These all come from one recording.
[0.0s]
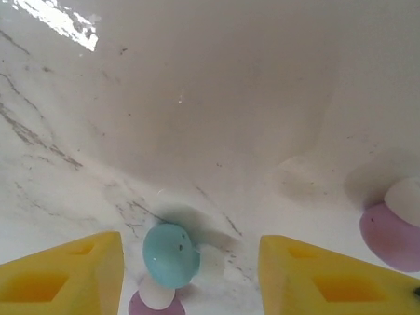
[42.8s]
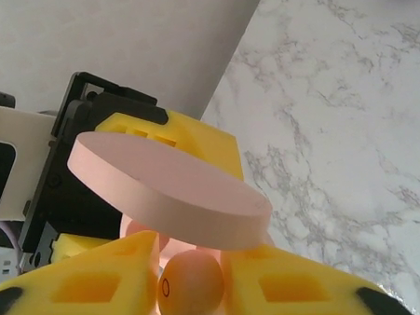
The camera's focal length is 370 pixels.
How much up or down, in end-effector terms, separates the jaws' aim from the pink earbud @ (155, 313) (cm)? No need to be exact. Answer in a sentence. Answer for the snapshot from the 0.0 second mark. The vertical component of the pink earbud @ (155, 313)'s offset from the gripper axis, in the wrist image, is 5 centimetres down.
